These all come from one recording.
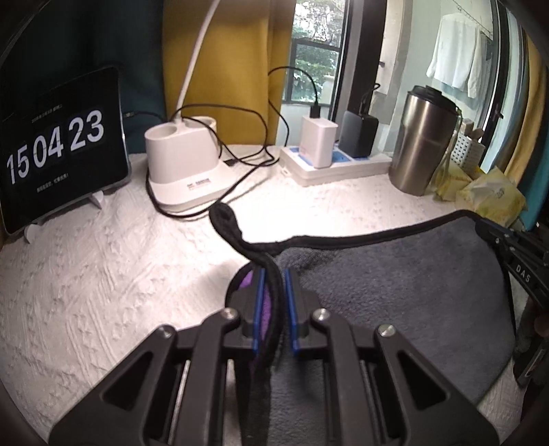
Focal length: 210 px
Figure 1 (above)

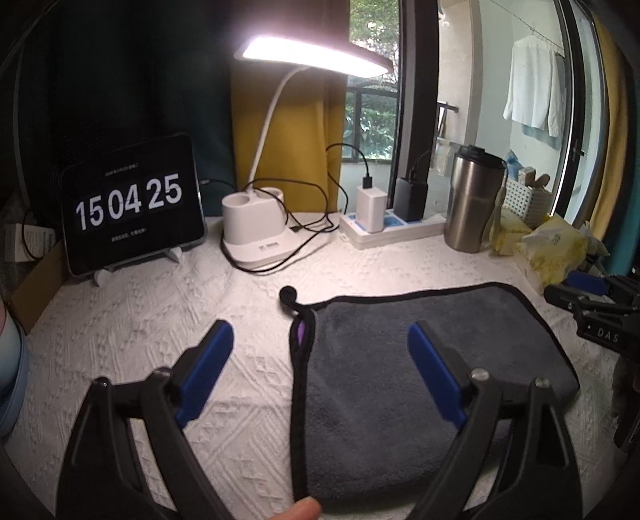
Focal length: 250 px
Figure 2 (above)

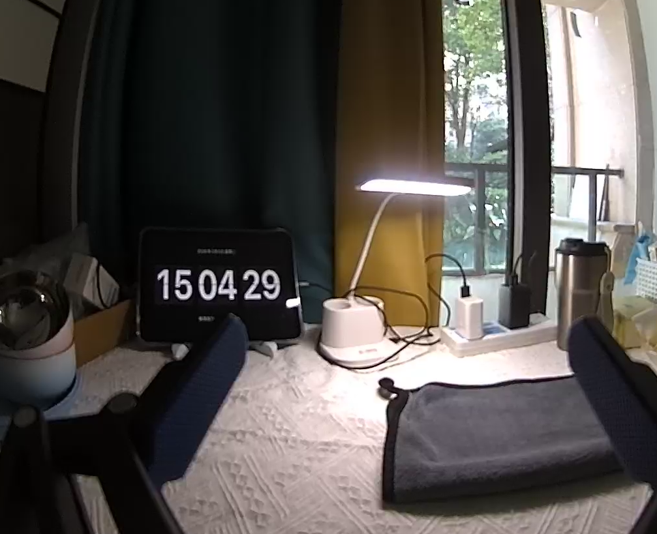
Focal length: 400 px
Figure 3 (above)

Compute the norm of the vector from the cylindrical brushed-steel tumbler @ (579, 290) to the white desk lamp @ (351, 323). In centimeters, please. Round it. 33 centimeters
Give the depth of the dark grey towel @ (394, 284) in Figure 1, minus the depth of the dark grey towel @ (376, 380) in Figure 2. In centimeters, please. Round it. -4 centimeters
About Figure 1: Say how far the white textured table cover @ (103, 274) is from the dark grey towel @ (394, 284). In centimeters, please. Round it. 24 centimeters
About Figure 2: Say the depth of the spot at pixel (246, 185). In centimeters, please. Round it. 33 centimeters
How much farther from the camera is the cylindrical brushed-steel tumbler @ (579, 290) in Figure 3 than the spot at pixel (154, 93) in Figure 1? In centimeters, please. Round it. 26 centimeters
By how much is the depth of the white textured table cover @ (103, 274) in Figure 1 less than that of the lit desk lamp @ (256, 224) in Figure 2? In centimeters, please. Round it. 20 centimeters
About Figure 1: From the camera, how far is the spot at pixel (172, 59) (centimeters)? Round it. 18 centimeters
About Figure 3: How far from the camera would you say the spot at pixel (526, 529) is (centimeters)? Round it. 22 centimeters
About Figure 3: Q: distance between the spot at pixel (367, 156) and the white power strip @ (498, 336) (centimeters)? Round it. 33 centimeters
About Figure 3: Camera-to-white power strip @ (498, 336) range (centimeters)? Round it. 55 centimeters
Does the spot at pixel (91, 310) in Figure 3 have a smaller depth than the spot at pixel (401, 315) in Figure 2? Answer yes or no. no
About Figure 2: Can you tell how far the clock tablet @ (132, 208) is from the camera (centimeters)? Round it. 28 centimeters
